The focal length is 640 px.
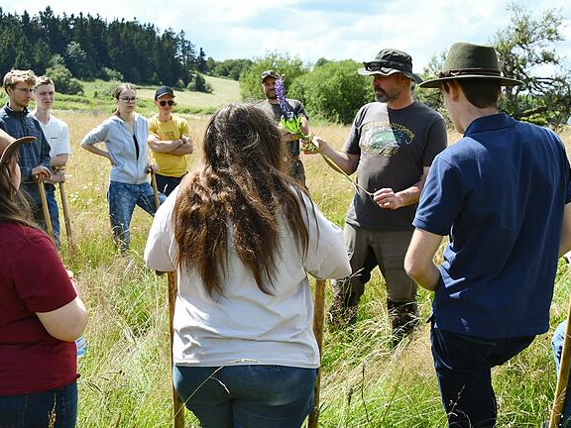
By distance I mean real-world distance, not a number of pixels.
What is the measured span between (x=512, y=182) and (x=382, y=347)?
2.08 metres

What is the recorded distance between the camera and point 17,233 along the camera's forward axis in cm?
213

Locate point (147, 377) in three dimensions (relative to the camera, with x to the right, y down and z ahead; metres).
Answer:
(-0.78, 0.92, 3.64)

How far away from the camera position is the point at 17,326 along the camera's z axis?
2208 millimetres

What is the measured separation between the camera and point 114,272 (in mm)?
5285

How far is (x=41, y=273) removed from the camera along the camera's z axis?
83.0 inches

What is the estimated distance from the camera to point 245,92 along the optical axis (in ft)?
188

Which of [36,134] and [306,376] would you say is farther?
[36,134]

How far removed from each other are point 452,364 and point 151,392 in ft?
5.38

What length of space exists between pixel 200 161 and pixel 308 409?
38.1 inches

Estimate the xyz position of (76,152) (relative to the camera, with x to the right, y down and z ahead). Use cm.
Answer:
(-437, -130, 1363)

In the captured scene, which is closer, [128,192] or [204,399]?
[204,399]

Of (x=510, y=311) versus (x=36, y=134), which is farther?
(x=36, y=134)

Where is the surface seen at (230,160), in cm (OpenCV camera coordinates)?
(-19, -18, 220)

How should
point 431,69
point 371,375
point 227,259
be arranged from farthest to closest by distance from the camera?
point 431,69 > point 371,375 > point 227,259

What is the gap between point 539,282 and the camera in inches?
96.0

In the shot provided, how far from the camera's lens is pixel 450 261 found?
2.47 meters

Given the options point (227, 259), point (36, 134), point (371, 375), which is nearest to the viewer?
point (227, 259)

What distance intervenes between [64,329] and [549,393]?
255 centimetres

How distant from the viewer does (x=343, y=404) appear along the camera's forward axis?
126 inches

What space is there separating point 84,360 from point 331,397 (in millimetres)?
1564

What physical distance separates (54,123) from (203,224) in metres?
4.78

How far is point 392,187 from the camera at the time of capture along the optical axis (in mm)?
4232
